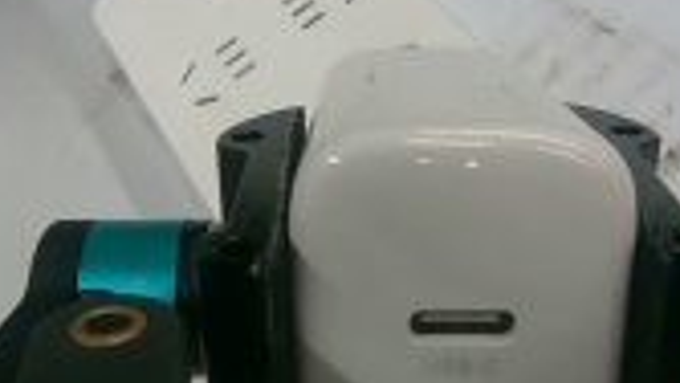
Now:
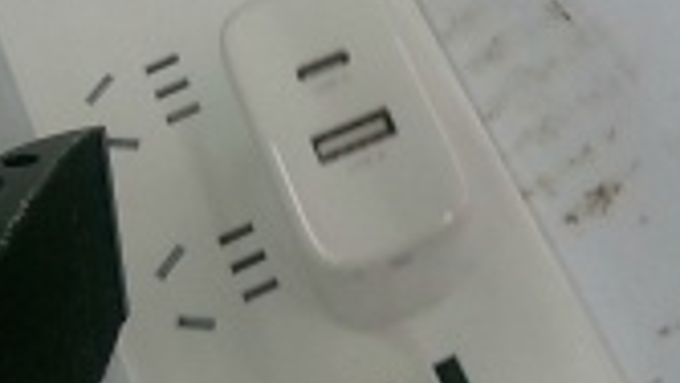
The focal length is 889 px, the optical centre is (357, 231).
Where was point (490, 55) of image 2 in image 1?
[553, 75]
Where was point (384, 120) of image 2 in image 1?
hidden
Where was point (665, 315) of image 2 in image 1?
out of view
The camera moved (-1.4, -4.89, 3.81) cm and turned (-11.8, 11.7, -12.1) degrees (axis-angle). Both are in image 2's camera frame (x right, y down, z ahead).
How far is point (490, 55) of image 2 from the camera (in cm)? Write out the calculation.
In image 1: (553, 75)
Lens distortion: small
With the camera's turn undone = (553, 75) rotated by (11.8, -11.7, 12.1) degrees = (423, -88)
Disparity in y = -88 - 55 = -143 px
Pixels from centre = -88 - 231 = -319 px
Depth = (focal length * move down - pixels from centre * move ahead) / disparity = (889 * (-4.89) - (-319) * 3.81) / (-143) = (-4347.21 - (-1215.39)) / (-143) = -3131.82 / (-143) = 21.9 cm
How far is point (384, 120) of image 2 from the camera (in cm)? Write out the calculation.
In image 1: hidden, so can't triangulate
Estimated depth ≈ 18.4 cm
